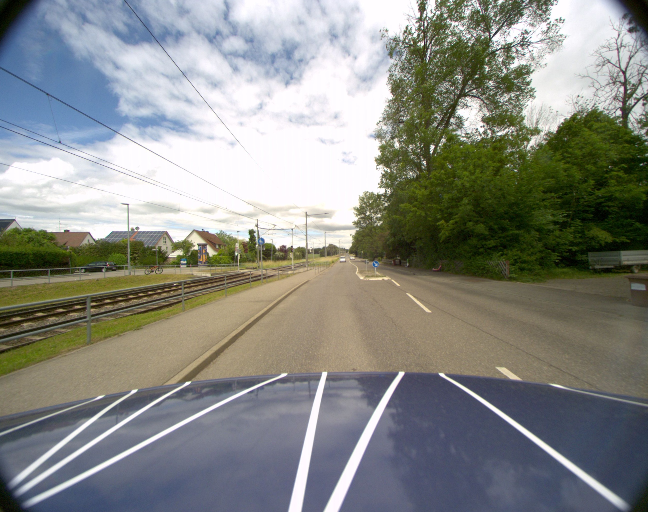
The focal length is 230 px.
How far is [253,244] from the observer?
56.2 m

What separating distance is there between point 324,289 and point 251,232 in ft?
161

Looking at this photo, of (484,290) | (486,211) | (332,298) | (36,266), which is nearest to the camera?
(332,298)

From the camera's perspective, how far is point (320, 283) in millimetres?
14169

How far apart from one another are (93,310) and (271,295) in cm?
806

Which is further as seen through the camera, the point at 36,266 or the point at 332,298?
the point at 36,266

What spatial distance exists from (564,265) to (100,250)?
175 feet

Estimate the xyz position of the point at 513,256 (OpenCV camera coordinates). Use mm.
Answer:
(11206, -111, 13543)

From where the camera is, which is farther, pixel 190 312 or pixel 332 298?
pixel 332 298

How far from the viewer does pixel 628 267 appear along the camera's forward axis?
14.5 metres

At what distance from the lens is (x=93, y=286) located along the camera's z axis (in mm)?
15834

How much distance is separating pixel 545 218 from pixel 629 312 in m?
11.7

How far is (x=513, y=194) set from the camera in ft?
45.4

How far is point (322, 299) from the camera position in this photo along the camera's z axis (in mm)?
8766

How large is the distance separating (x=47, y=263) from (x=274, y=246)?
4632 centimetres

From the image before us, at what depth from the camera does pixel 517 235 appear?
13715mm

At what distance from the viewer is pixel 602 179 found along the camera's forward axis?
16619 millimetres

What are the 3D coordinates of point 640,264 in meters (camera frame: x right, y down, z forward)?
(19.67, 0.36, 14.21)

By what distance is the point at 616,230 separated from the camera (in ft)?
50.4

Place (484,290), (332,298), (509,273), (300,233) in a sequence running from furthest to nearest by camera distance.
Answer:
(300,233) → (509,273) → (484,290) → (332,298)

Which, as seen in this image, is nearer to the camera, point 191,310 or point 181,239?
point 191,310

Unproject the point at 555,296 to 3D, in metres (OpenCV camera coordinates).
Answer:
(8.99, 1.47, 8.90)

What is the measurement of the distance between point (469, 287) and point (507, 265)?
9.20ft
